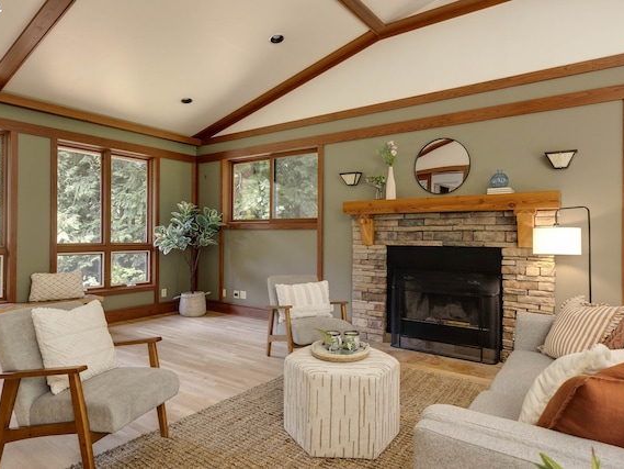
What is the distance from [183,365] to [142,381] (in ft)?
5.59

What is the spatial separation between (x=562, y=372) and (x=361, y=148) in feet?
12.9

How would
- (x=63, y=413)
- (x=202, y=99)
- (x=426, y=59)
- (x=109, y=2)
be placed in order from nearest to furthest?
(x=63, y=413)
(x=109, y=2)
(x=426, y=59)
(x=202, y=99)

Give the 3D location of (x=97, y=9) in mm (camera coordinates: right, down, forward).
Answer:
(-1952, -2040, 3625)

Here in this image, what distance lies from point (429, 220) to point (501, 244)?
762 millimetres

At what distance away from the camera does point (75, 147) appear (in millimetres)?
5267

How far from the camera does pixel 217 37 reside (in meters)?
4.32

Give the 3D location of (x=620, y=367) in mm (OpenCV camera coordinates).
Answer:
(949, 409, 1270)

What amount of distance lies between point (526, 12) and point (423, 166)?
67.4 inches

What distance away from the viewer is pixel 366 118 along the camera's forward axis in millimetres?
4974

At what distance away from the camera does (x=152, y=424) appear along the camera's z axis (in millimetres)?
2592

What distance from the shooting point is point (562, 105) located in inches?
150

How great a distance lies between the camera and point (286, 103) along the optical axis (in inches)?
221

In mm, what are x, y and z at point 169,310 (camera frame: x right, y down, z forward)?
(-2238, 1186, 6289)

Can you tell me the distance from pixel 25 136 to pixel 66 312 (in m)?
3.55

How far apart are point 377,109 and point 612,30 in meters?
2.25

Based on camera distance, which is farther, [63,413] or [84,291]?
[84,291]

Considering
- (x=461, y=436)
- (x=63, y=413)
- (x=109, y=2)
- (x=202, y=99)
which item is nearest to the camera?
(x=461, y=436)

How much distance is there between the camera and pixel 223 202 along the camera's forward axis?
20.9 feet

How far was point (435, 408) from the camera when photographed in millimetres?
1407

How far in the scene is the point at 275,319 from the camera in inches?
170

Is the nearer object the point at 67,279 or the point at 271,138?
the point at 67,279
